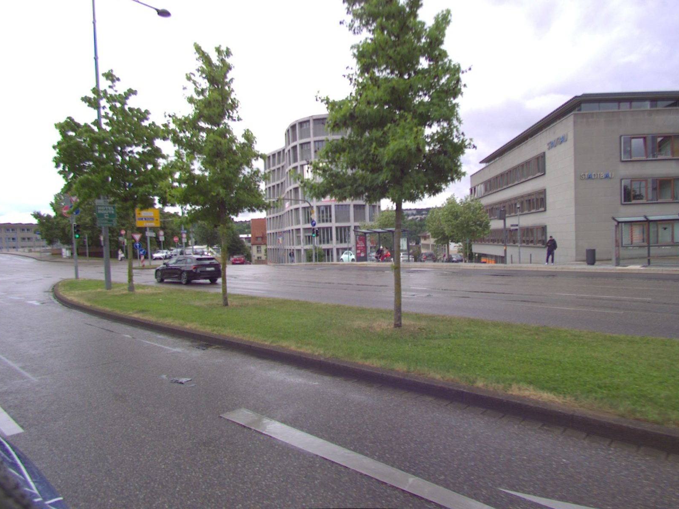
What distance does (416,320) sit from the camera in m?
8.81

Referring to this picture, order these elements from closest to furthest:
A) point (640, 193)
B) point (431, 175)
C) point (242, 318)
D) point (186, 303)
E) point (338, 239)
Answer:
point (431, 175), point (242, 318), point (186, 303), point (640, 193), point (338, 239)

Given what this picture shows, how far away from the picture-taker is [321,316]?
941 centimetres

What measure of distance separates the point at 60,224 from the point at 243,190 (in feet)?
215

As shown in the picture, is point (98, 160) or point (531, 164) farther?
point (531, 164)

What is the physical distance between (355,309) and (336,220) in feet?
204

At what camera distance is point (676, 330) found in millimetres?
8103

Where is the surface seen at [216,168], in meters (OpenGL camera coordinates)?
(-3.18, 2.17, -11.09)

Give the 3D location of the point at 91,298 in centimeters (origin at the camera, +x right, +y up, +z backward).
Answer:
(-864, -149, -1516)

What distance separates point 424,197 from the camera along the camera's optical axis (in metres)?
7.32

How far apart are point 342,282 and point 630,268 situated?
15674 millimetres

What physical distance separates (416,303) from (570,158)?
87.5 ft

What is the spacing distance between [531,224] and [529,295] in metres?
29.2

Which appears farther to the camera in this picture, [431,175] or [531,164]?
[531,164]

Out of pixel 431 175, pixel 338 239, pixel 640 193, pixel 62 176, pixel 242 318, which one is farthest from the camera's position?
pixel 338 239

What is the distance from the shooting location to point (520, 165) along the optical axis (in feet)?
140

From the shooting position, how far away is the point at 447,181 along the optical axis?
26.5 feet

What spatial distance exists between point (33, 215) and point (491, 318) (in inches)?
2885

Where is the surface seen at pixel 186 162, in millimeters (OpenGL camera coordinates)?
(-3683, 2160, -10388)

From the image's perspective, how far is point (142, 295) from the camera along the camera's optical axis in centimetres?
1576

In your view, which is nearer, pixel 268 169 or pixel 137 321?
pixel 137 321

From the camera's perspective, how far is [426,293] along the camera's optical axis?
622 inches

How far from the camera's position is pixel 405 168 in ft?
22.9
